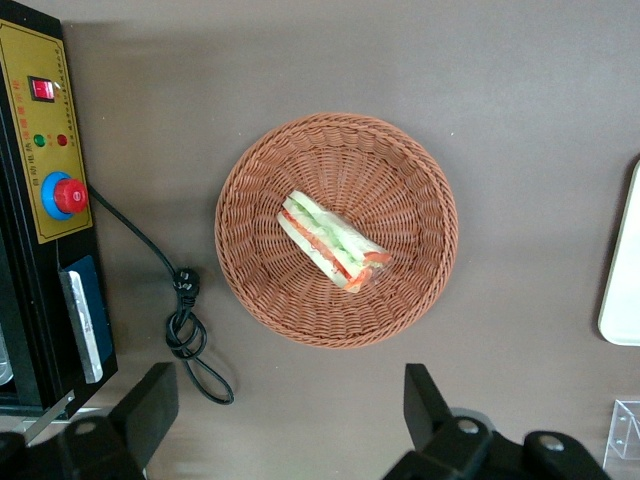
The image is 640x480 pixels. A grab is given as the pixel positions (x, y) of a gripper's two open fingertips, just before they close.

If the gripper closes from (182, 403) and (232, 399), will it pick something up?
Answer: No

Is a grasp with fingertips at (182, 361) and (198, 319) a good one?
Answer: No

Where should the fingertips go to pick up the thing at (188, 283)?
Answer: [[165, 319], [211, 343]]

